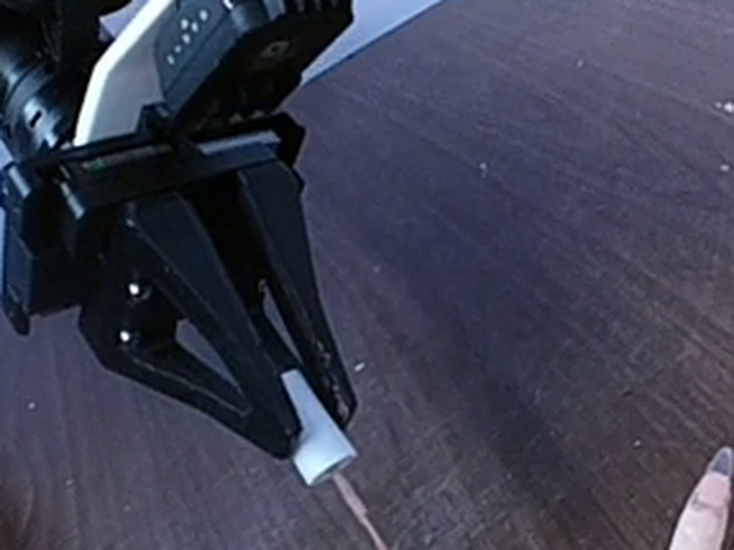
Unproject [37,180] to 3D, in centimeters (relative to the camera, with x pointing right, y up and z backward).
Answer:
(-9.3, 2.8, -23.4)

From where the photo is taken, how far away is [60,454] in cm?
47.0

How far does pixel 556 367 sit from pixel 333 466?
5.60 inches

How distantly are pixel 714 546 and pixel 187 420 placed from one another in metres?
0.287

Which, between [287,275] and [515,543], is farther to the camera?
[515,543]

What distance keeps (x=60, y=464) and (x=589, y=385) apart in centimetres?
29.8

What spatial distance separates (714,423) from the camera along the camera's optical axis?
29.1cm

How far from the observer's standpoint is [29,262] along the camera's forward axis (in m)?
0.241

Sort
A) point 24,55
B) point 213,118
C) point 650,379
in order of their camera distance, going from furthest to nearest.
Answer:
1. point 650,379
2. point 24,55
3. point 213,118

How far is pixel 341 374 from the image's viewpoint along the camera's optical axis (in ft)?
0.815

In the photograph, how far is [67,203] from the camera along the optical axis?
234 mm

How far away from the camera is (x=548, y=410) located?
1.091ft

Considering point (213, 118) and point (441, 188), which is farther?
point (441, 188)

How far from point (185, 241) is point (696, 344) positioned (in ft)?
0.658

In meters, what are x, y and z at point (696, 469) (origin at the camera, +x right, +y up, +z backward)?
(0.114, -0.066, -0.280)

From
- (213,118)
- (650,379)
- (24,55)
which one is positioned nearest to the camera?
(213,118)

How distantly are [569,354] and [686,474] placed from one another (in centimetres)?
8.3

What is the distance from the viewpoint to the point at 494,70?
22.85 inches

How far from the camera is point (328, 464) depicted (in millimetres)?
236

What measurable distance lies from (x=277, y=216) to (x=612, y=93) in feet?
0.991

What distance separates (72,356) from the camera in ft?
1.801

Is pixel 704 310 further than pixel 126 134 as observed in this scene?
Yes

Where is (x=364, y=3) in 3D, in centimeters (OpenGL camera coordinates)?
(-0.3, 24.6, -76.5)
